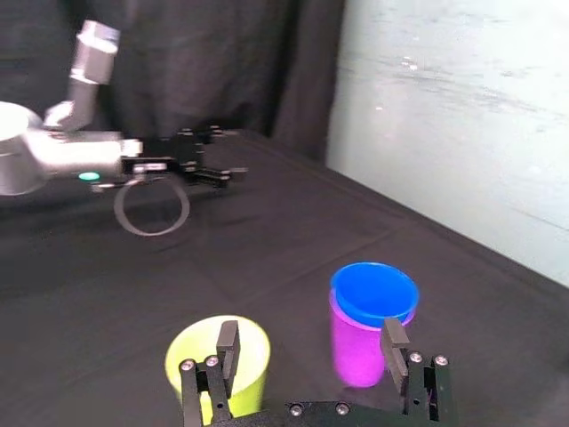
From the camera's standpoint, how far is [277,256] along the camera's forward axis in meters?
0.457

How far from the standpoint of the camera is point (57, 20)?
668mm

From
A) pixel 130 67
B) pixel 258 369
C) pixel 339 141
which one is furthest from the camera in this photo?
pixel 339 141

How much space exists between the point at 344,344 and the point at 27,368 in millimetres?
278

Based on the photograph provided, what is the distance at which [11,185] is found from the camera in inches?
15.16

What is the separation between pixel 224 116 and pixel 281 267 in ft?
1.936

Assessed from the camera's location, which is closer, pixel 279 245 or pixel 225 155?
pixel 279 245

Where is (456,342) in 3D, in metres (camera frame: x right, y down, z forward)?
(0.167, 0.121, 0.343)

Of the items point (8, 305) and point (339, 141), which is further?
point (339, 141)

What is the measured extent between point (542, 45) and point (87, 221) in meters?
0.790

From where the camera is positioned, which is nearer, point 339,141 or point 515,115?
point 515,115

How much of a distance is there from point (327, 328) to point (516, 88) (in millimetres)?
586

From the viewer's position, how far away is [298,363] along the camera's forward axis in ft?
1.043

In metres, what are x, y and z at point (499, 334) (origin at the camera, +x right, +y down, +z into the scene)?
(0.216, 0.117, 0.354)

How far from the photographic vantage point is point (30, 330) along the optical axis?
34.2cm

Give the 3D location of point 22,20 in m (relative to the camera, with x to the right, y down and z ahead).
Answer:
(-0.491, -0.369, 0.644)

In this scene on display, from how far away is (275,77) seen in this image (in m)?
0.910

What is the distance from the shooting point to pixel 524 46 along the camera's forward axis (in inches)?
23.97

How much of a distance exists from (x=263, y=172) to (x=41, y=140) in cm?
38.9

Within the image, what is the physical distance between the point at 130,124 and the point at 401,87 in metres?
0.657

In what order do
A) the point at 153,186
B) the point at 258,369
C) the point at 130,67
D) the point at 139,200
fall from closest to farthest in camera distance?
the point at 258,369 < the point at 139,200 < the point at 153,186 < the point at 130,67

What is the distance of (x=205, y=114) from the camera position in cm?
88.0

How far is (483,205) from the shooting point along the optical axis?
742 millimetres
